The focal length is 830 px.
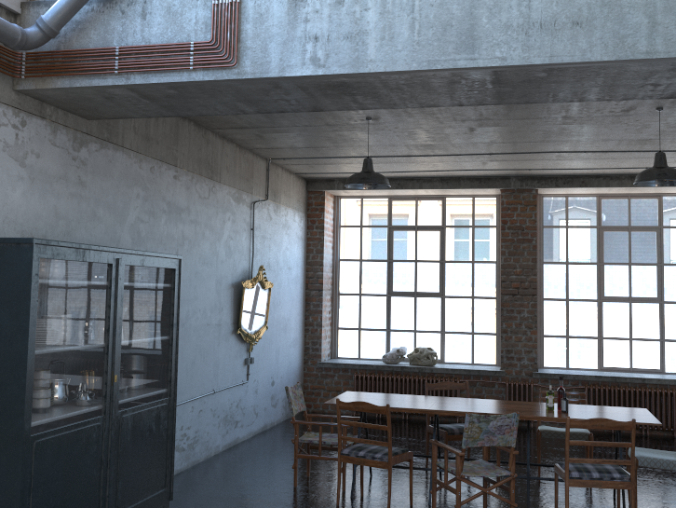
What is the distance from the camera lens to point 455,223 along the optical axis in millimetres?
14279

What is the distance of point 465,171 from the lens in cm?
1287

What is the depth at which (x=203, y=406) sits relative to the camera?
9.67 metres

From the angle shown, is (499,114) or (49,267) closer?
(49,267)

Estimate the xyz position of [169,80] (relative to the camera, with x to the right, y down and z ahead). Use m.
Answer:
(-1.17, -1.21, 5.67)

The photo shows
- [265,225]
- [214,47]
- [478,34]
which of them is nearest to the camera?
[478,34]

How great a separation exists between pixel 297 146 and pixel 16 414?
6.34 meters

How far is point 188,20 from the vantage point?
18.6ft

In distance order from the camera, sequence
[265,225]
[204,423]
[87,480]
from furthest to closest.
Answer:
[265,225] > [204,423] > [87,480]

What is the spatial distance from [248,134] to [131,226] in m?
2.68

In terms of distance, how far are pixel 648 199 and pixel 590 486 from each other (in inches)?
298

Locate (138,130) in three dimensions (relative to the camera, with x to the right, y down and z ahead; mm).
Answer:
(-1948, -1207, 7925)

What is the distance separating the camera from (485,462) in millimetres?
7734

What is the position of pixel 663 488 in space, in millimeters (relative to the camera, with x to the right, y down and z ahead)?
(3444, 2481, 9063)

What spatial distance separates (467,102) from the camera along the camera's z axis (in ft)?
20.3

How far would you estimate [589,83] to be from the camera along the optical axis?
556 cm

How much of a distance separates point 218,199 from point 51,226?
12.0 ft

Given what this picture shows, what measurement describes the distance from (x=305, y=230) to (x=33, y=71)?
27.3 ft

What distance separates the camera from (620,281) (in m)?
13.6

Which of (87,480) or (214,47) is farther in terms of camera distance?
(87,480)

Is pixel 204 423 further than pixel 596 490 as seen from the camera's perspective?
Yes

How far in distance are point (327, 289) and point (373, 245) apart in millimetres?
1161

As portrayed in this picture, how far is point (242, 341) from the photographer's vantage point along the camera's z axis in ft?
36.0
